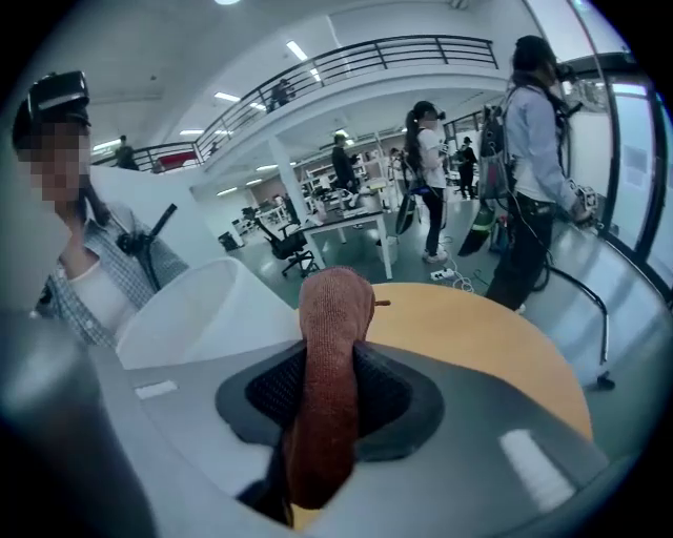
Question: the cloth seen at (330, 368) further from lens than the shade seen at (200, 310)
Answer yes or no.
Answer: no

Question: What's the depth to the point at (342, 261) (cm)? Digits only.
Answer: 217.8

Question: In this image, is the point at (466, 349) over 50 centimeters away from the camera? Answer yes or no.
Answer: no

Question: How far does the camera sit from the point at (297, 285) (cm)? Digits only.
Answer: 198.3

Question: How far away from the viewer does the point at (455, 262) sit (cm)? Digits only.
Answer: 146.8

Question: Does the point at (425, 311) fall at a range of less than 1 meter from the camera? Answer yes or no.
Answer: yes

